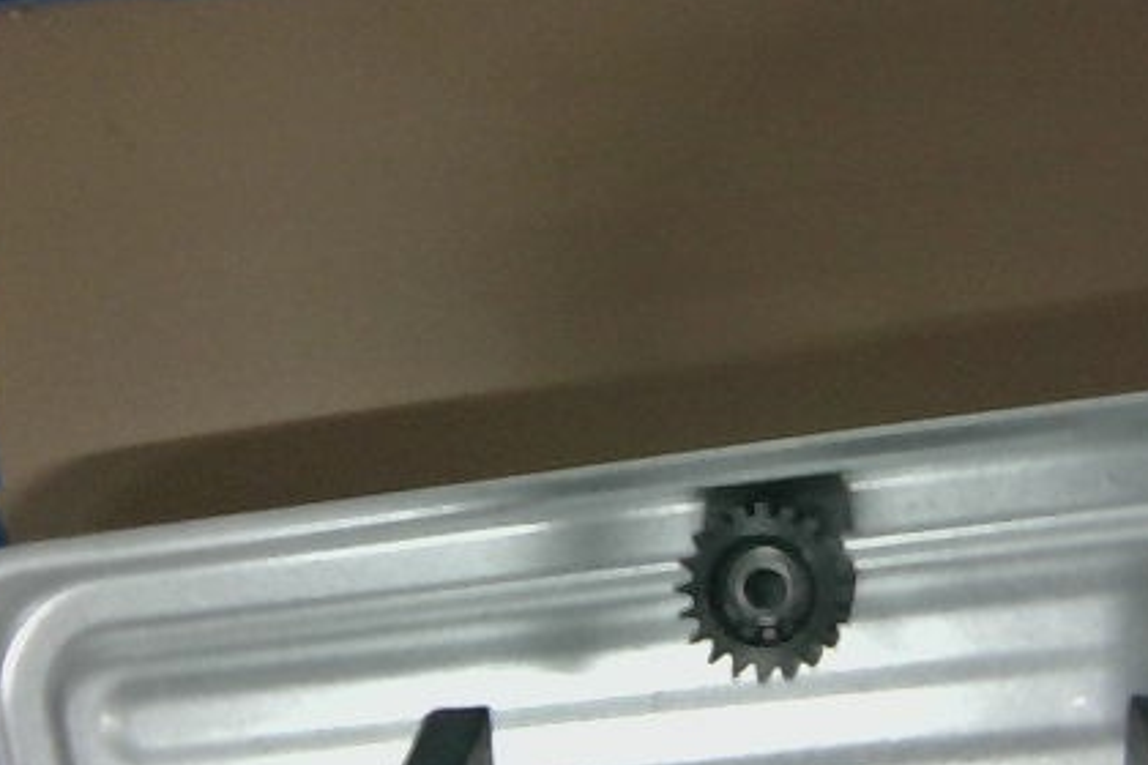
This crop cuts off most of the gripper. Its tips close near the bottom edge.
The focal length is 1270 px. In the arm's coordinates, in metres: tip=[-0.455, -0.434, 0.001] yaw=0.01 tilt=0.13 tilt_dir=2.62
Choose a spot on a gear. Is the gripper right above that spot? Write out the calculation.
Gear: at (769, 583)
Spot straight below the gripper: (805, 735)
Gap right in the picture ≈ -0.004 m
Gap up in the picture ≈ 0.022 m
Picture right, in the arm's axes = (cos(yaw), sin(yaw)) = (cos(0.01), sin(0.01)) = (1.000, 0.010)
Picture up, in the arm's axes = (-sin(yaw), cos(yaw)) = (-0.010, 1.000)
Move = gap right × picture right + gap up × picture up = -0.004 × (1.000, 0.010) + 0.022 × (-0.010, 1.000) = (-0.004, 0.022) m
New position = tip + move = (-0.455, -0.434) + (-0.004, 0.022) = (-0.459, -0.412) m
Length of the move = √((-0.004)² + 0.022²) = 0.022 m
Lined up (within 0.02 m)? 0.022 ≥ 0.02, so no
